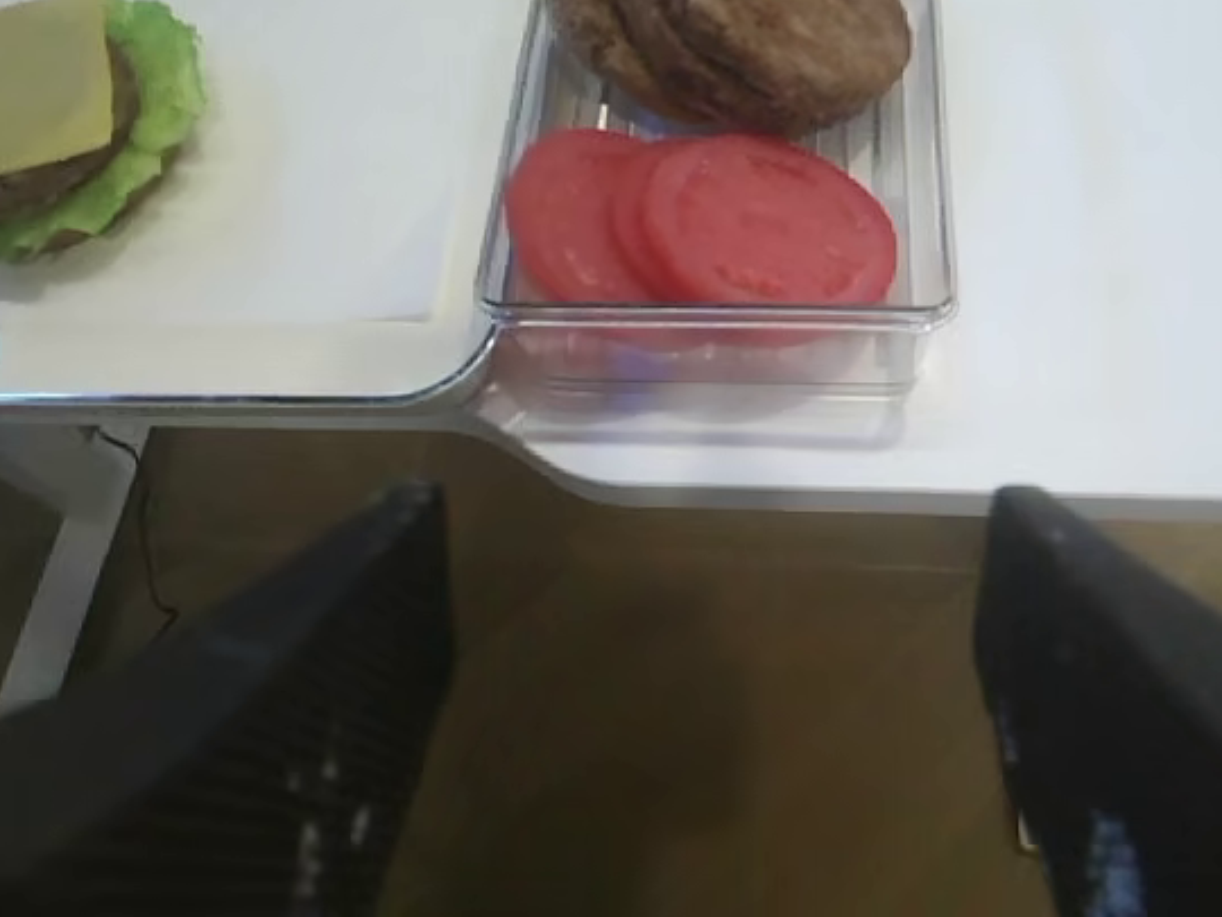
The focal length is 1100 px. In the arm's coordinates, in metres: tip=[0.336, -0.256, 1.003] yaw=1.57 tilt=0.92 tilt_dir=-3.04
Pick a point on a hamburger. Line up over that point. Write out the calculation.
Hamburger: pixel (66, 123)
Going straight down, the gripper lands at: (800, 808)
Gap right in the picture ≈ -0.226 m
Gap up in the picture ≈ 0.201 m
Picture right, in the arm's axes = (cos(yaw), sin(yaw)) = (cos(1.57), sin(1.57)) = (0.001, 1.000)
Picture up, in the arm's axes = (-sin(yaw), cos(yaw)) = (-1.000, 0.001)
Move = gap right × picture right + gap up × picture up = -0.226 × (0.001, 1.000) + 0.201 × (-1.000, 0.001) = (-0.201, -0.226) m
New position = tip + move = (0.336, -0.256) + (-0.201, -0.226) = (0.135, -0.482) m
Length of the move = √((-0.201)² + (-0.226)²) = 0.302 m
Lined up before the move (within 0.02 m)? 0.302 ≥ 0.02, so no
